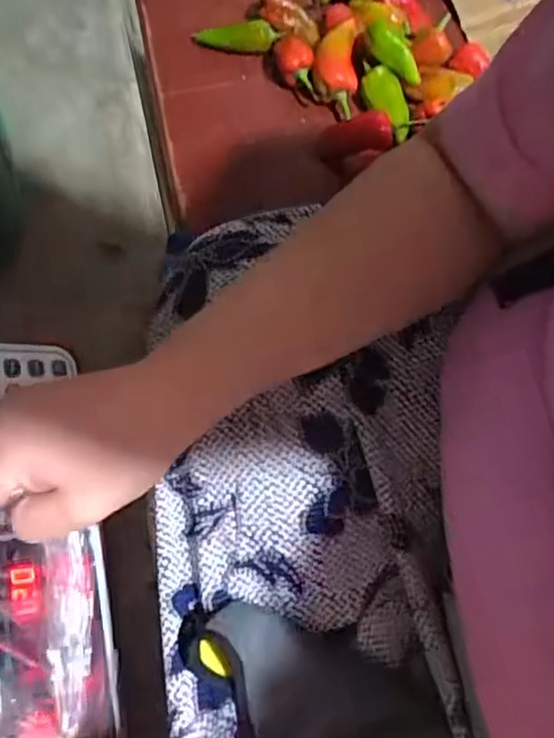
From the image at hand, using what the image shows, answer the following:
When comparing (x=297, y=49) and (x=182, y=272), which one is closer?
(x=182, y=272)

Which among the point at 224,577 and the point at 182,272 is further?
the point at 182,272

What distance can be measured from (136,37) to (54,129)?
2.434 ft

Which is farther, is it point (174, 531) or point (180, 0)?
point (180, 0)

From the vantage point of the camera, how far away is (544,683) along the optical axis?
289 mm

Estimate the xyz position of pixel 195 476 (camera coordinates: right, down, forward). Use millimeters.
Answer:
(-47, 61, 369)

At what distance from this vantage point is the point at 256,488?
1.194 feet

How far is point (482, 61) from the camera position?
0.603 metres

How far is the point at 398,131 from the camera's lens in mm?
585

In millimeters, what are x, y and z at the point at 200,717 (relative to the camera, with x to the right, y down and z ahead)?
(-42, 186, 357)

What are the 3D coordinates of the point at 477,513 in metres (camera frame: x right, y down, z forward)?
(0.095, 0.068, 0.313)

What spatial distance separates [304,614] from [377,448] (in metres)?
0.101

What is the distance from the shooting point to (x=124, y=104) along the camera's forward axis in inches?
24.46

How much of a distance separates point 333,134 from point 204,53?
0.166 m

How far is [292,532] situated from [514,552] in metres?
0.120

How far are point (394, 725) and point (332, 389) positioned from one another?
0.633 feet

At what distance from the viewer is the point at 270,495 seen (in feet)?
1.193

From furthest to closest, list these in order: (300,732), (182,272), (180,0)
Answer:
(180,0), (182,272), (300,732)

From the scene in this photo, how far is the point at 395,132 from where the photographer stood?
58.6 centimetres

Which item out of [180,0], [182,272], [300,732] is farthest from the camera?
[180,0]

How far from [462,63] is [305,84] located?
15.6 cm

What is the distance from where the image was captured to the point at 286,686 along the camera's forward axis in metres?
0.363

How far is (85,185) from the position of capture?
60.1 centimetres
